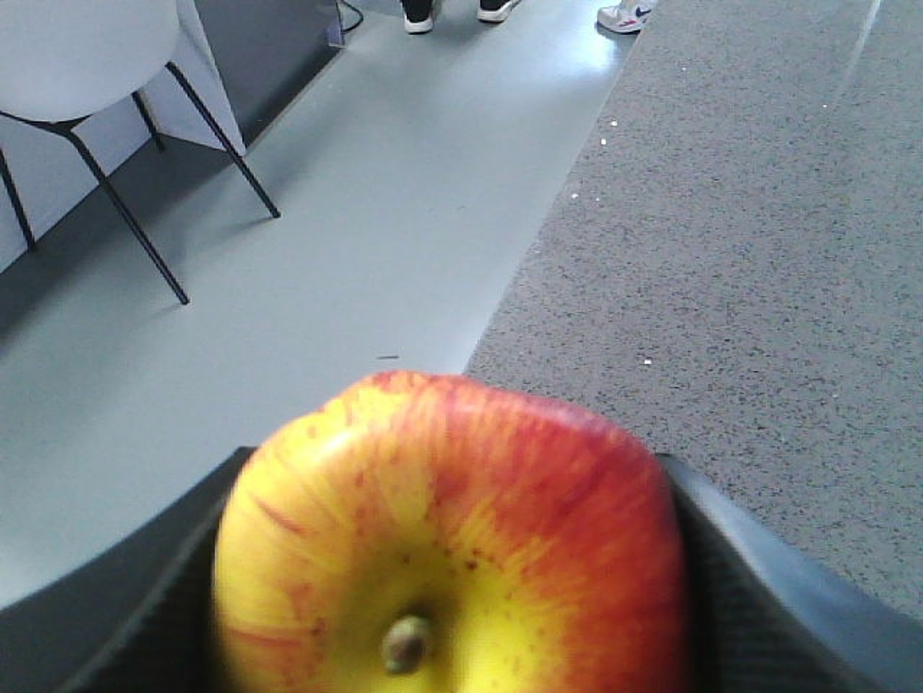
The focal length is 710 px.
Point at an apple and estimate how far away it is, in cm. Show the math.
Location: (449, 547)
Edges: (219, 532), (677, 532)
Span in pixels = 677 - 219 = 458 px
True span ≈ 5.9 cm
Depth = focal length * true span / span in pixels = 710 * 5.9 / 458 = 9.1 cm
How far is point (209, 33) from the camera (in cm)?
192.6
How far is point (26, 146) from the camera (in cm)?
183.0
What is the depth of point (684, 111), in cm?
76.2
